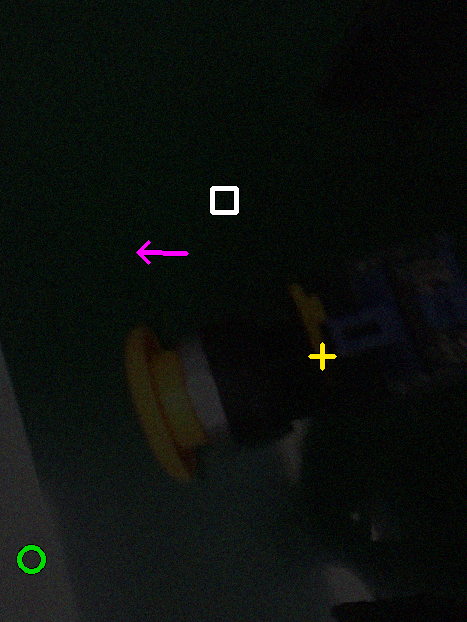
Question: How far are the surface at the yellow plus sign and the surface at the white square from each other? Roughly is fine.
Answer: Measured in 3D, the distance from the surface at the yellow plus sign to the surface at the white square is 6 cm.

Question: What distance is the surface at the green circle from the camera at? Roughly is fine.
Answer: The surface at the green circle has a depth from the camera of 19 cm.

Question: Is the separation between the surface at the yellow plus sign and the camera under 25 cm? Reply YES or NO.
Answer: YES

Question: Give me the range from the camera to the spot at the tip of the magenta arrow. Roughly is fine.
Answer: The camera depth at the spot at the tip of the magenta arrow is 19 cm.

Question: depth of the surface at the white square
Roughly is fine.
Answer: The surface at the white square appears at a camera distance of 19 cm.

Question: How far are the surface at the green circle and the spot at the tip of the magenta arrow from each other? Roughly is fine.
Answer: Going straight from the surface at the green circle to the spot at the tip of the magenta arrow covers 9 cm.

